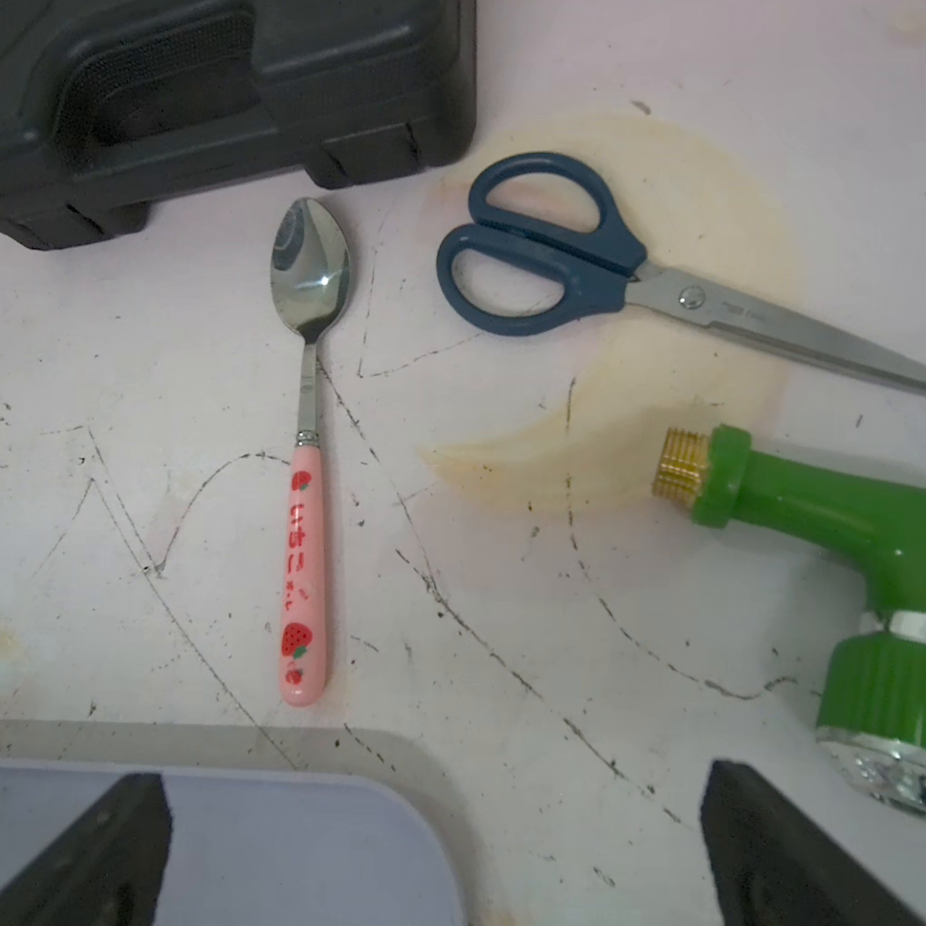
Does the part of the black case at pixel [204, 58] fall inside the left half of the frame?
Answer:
Yes
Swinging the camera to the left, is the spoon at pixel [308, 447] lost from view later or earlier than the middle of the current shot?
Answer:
Later
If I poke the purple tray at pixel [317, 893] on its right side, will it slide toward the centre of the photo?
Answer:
No
